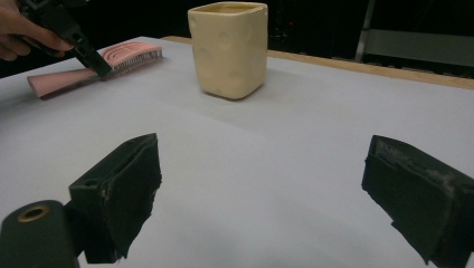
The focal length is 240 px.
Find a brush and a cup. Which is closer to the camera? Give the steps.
Brush: at (132, 51), depth: about 43.5 cm
Cup: at (228, 47), depth: about 28.5 cm
Compare the depths: 28.5 < 43.5
Closer: cup
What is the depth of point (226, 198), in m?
0.20
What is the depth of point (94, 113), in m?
0.33
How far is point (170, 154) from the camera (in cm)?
25.1
